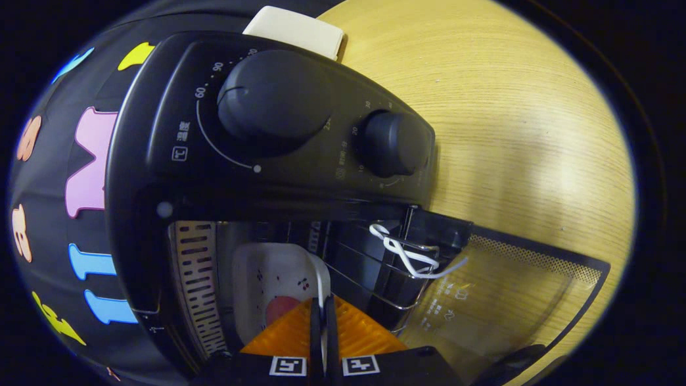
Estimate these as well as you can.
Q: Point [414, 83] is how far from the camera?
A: 0.189 m
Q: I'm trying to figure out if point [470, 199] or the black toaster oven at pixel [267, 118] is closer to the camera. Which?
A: The black toaster oven at pixel [267, 118]
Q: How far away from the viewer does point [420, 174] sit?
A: 0.140 m
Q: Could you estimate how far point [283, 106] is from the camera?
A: 0.054 m
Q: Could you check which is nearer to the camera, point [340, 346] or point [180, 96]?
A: Point [180, 96]
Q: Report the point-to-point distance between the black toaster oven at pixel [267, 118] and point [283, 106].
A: 0.006 m
